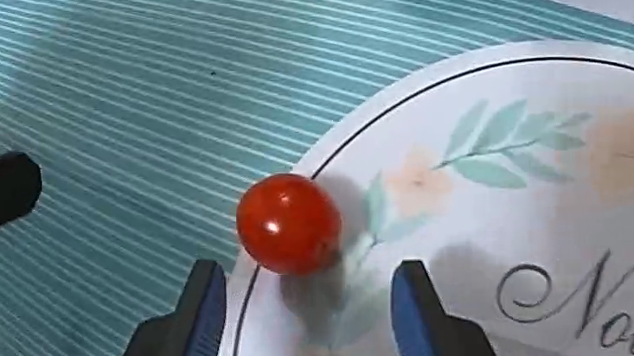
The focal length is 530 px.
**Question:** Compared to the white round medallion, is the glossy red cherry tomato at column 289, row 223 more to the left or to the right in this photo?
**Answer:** left

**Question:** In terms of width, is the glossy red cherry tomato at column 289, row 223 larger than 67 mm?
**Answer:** No

